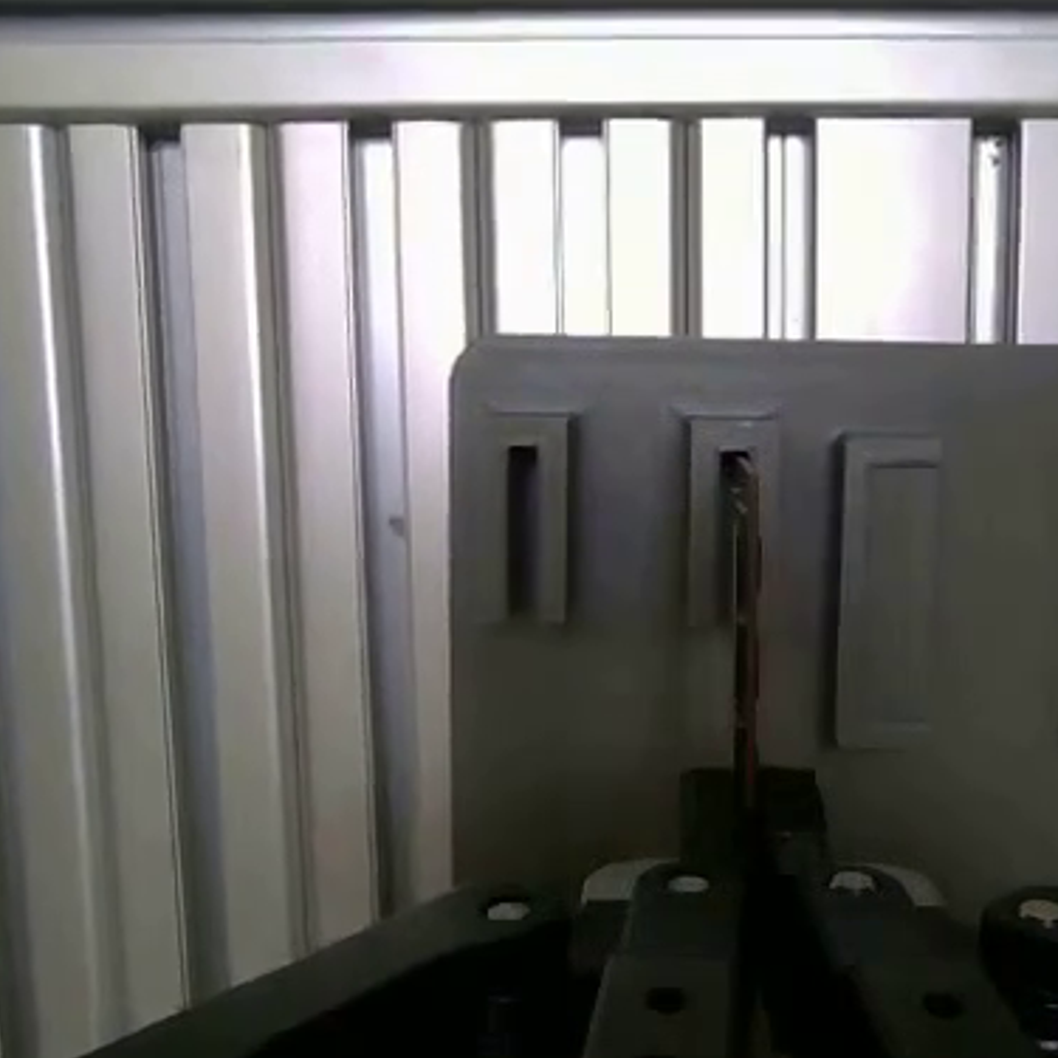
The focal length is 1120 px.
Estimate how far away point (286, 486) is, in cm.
21.7
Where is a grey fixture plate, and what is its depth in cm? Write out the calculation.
Location: (1036, 667)
Endpoints: (975, 908), (988, 347)
Size in the image = sqrt((988 - 975)**2 + (908 - 347)**2) = 561 px
Actual size ~ 11.0 cm
Depth = focal length * actual size / size in the image = 1120 * 11.0 / 561 = 22.0 cm
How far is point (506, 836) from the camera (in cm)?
21.6
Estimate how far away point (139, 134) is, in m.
0.21
